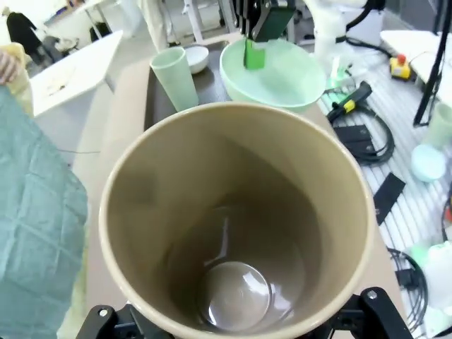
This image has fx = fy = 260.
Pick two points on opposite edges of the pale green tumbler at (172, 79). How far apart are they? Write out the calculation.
Physical span ~ 7.6 cm
Edges: (161, 83), (192, 74)
Apparent span = sqrt((192 - 161)**2 + (83 - 74)**2) = 32 px
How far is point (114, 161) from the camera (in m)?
0.63
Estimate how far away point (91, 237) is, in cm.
51.6
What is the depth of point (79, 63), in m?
1.17
